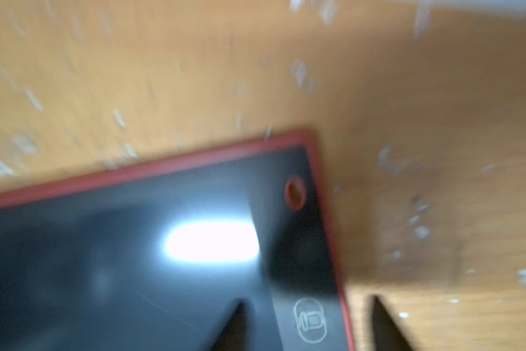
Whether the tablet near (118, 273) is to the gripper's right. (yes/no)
no
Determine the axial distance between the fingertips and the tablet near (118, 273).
0.8 inches
